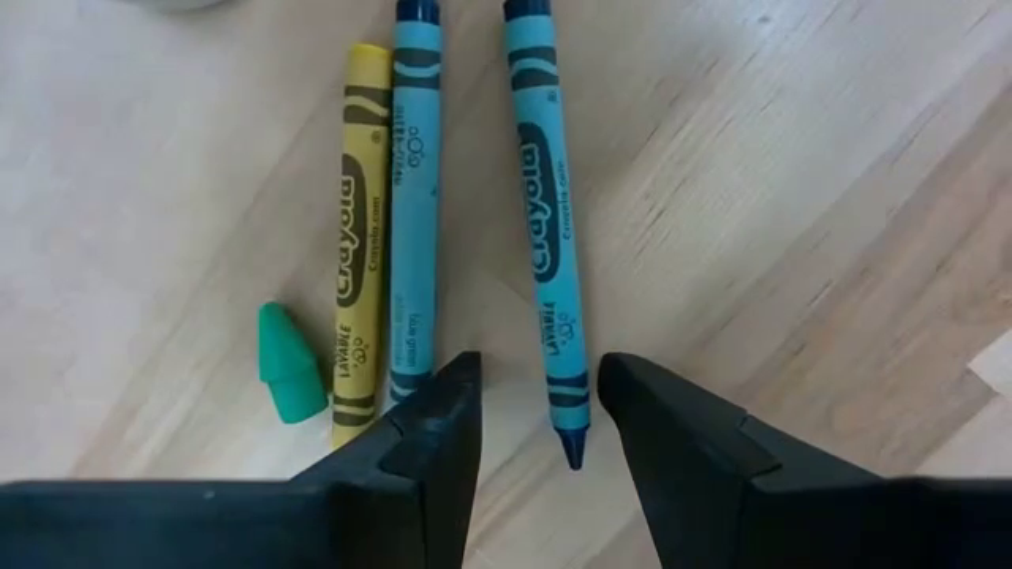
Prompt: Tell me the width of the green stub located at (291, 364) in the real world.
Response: Around 1.1 cm, I'd say.

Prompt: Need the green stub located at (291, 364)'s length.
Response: Best guess, 2.5 cm.

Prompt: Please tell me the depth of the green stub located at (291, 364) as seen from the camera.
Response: Depth: 10.3 cm.

